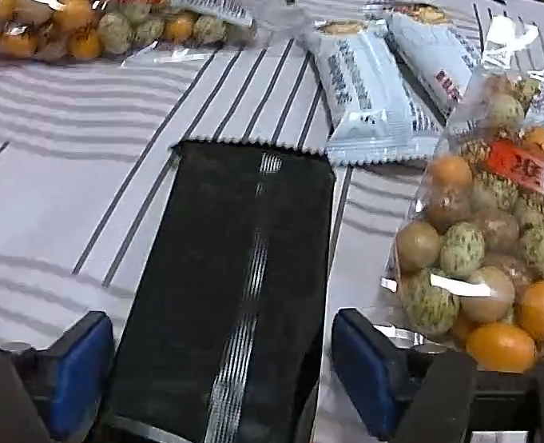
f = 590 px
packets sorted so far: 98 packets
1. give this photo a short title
snack packets on striped cloth
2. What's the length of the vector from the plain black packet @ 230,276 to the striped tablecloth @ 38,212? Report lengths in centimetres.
8.8 centimetres.
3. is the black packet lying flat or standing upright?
lying flat
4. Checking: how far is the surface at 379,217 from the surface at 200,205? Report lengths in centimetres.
7.6 centimetres.
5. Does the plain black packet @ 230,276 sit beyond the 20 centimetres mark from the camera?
No.
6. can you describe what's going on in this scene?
a gripper with dark fingers is reaching over a light cloth with dark stripes, with a plain black packet between its fingers. around it are clear bags of round green, brown and orange pieces, plus a couple of pale wrapped packets near the top.
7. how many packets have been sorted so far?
98 packets have been sorted so far.
